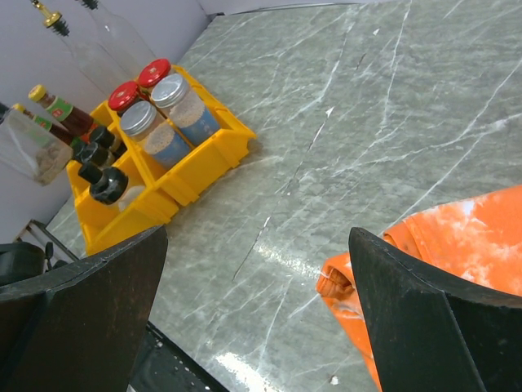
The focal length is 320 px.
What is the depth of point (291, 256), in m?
0.42
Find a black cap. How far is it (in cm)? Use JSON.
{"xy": [87, 171], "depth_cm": 45.5}
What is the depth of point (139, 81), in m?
0.56
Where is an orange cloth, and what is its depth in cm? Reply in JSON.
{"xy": [470, 237], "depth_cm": 31.0}
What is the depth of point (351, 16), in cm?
63.9
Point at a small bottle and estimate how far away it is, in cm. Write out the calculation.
Location: (111, 188)
Edges: (99, 201), (117, 168)
Apparent span = √((117 - 99)² + (201 - 168)²) = 38 px
True span ≈ 5.5 cm
Distance = focal length · true span / apparent span = 320 · 5.5 / 38 = 46.3 cm
